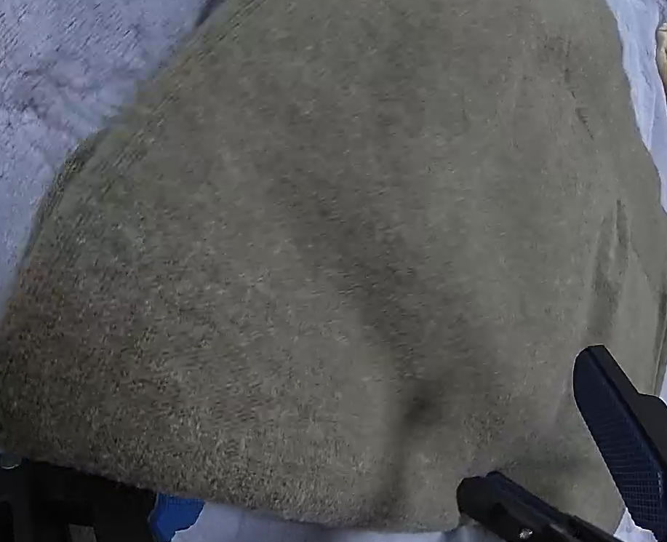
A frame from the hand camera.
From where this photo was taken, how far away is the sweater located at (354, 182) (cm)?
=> It's 10 centimeters away.
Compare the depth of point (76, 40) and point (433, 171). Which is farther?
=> Point (433, 171) is further.
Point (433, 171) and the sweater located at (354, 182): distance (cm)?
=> It comes to 3 centimeters.
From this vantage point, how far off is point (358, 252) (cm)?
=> Estimated at 11 centimeters.
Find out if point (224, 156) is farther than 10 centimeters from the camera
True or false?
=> false
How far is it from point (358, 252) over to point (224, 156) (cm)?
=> Roughly 4 centimeters in a straight line.
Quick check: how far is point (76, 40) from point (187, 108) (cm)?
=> My estimate is 3 centimeters.
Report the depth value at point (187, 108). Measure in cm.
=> Its depth is about 8 centimeters.
